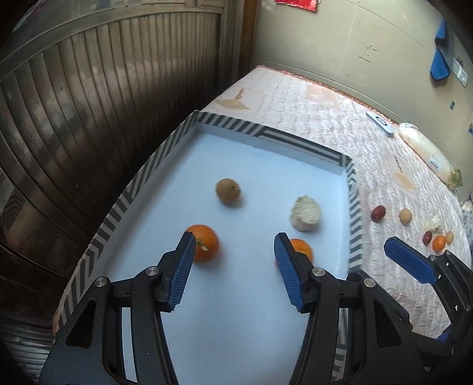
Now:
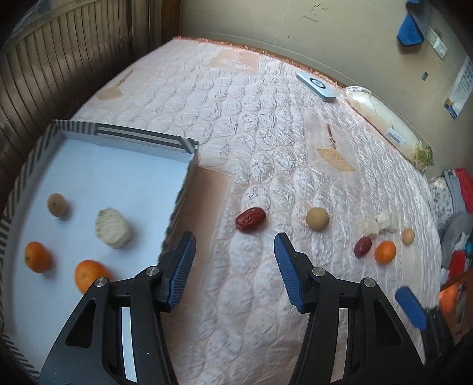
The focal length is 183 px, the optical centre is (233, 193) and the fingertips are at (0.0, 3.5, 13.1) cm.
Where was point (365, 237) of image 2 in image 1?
[428, 231]
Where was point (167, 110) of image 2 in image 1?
[300, 131]
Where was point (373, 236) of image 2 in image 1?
[431, 232]
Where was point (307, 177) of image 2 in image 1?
[394, 191]
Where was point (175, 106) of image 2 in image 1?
[304, 129]
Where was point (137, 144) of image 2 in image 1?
[298, 152]
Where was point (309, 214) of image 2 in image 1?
[402, 213]
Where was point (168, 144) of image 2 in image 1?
[328, 157]
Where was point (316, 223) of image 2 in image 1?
[405, 219]
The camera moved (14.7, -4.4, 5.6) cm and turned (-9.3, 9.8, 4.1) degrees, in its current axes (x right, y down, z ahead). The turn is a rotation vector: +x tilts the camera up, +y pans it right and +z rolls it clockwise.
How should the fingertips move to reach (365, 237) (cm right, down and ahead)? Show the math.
Same point in image 1: (428, 231)
Lens distortion: too large to triangulate
Estimated depth ≈ 17.4 cm
Right of the camera ≈ 15.8 cm
Down from the camera ≈ 5.2 cm
Offset = (right, down, depth) − fingertips = (15.8, 5.2, 17.4) − (0.0, 3.5, 13.1) = (15.8, 1.7, 4.3) cm
Would closing now pinch that exact spot? no
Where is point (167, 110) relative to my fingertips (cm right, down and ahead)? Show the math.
Same point in image 1: (300, 131)
Lens distortion: too large to triangulate
Estimated depth ≈ 22.1 cm
Right of the camera ≈ -9.1 cm
Down from the camera ≈ -11.4 cm
Offset = (right, down, depth) − fingertips = (-9.1, -11.4, 22.1) − (0.0, 3.5, 13.1) = (-9.1, -14.9, 9.0) cm
Would closing now pinch that exact spot? no
